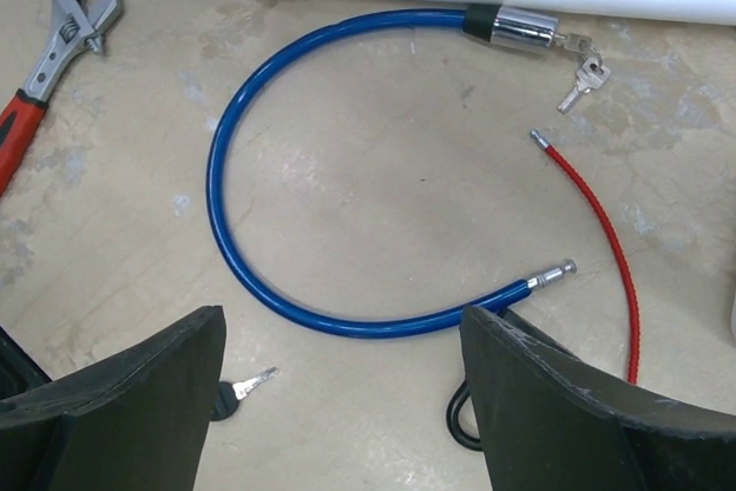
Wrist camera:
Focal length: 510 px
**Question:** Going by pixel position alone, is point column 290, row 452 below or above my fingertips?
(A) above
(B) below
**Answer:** B

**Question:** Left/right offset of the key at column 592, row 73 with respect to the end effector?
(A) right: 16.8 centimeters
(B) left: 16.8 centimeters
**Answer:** A

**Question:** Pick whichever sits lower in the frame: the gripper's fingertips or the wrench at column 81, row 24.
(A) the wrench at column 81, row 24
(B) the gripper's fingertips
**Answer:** B

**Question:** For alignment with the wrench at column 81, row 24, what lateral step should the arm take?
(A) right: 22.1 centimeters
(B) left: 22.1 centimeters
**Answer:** B

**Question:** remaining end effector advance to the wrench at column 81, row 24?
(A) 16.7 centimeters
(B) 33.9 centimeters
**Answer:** B

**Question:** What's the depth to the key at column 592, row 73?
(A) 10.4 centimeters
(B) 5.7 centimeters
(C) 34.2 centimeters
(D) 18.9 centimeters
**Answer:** C

